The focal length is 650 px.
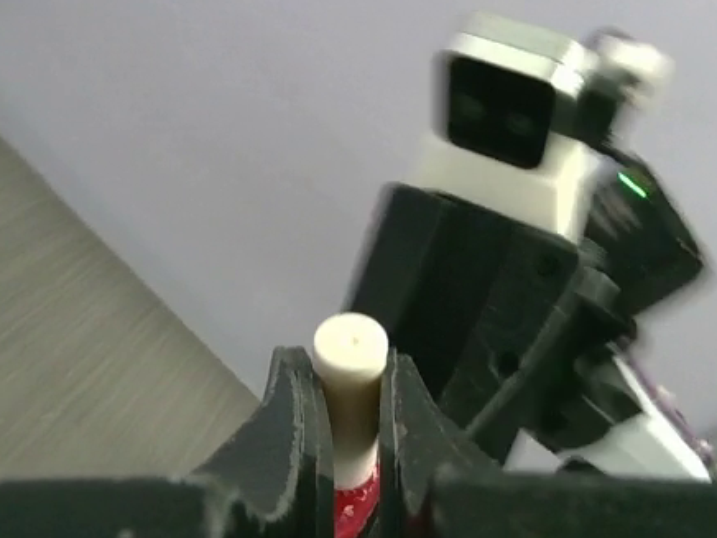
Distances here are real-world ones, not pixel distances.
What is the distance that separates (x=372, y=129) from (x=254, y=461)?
0.681 m

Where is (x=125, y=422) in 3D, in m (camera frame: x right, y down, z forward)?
(-0.247, 0.162, 0.682)

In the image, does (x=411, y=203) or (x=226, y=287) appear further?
(x=226, y=287)

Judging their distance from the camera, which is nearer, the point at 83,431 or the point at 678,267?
the point at 678,267

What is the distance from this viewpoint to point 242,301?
0.861m

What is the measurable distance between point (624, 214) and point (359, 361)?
18.8cm

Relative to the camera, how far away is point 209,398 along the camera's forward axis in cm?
79.4

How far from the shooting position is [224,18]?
2.370 ft

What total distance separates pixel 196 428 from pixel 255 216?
26.5 cm

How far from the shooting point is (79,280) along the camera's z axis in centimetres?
74.6

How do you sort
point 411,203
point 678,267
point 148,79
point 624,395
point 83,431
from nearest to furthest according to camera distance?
1. point 411,203
2. point 678,267
3. point 624,395
4. point 83,431
5. point 148,79

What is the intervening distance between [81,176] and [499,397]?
0.757m

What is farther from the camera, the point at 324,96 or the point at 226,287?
the point at 226,287

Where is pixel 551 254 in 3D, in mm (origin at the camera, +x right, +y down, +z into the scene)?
(59, -4, 198)

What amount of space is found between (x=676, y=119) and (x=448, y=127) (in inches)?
21.26

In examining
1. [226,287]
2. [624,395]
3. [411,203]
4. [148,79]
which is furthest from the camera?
[226,287]

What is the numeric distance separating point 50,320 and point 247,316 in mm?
256

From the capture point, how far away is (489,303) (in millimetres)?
201

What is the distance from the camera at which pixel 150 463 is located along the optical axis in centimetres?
67.0

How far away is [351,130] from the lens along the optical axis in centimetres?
74.3

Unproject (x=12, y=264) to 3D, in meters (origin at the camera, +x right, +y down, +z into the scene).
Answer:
(-0.369, -0.005, 0.689)

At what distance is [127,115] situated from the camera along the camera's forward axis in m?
0.790

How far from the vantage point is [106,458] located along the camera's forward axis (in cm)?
63.9
